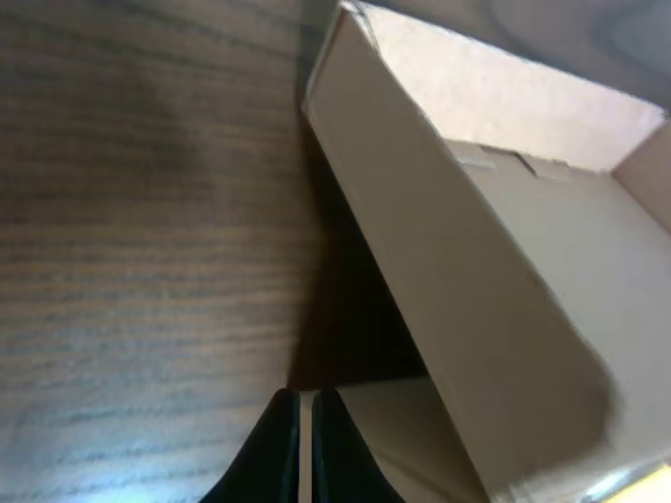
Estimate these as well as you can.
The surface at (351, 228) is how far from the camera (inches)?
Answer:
7.4 in
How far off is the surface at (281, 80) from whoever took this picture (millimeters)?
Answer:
169 mm
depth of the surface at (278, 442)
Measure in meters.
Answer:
0.069 m
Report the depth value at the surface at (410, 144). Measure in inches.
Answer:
4.8 in
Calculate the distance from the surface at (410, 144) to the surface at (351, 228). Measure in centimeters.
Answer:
6.9 cm
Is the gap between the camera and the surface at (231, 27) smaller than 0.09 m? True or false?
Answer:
false
